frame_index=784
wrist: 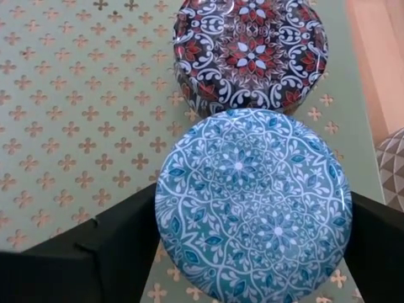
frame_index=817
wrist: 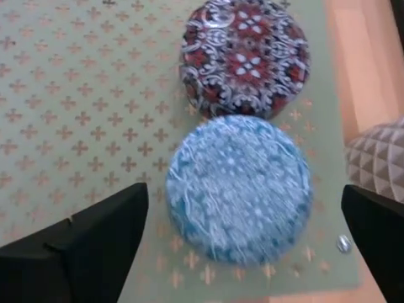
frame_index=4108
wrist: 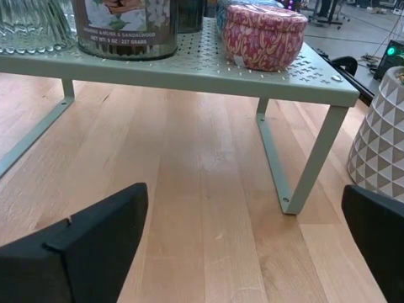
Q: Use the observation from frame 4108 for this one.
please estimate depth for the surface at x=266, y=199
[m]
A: It's about 0.283 meters away.
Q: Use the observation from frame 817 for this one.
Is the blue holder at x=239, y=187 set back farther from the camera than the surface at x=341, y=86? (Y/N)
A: N
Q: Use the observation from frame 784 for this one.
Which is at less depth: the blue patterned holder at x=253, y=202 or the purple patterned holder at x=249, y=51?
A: The blue patterned holder, I think.
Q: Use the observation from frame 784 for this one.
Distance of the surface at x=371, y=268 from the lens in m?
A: Estimated at 0.076 meters.
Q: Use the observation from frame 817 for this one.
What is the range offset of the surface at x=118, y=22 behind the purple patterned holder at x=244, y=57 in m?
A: Just about 0.039 meters.
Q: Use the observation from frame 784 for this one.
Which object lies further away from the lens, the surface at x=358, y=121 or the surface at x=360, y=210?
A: The surface at x=358, y=121 is further away.
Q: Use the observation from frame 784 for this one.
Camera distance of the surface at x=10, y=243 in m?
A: That's 0.116 meters.
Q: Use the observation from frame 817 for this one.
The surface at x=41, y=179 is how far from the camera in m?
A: The surface at x=41, y=179 sits about 0.137 meters away.
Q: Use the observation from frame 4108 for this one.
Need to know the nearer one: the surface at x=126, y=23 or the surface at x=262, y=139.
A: That would be the surface at x=126, y=23.
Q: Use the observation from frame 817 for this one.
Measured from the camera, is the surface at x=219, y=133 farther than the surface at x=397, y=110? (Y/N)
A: N
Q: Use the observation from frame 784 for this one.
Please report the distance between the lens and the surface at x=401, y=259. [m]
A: That's 0.064 meters.
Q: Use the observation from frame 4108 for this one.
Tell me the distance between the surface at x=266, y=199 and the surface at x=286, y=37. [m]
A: About 0.163 meters apart.
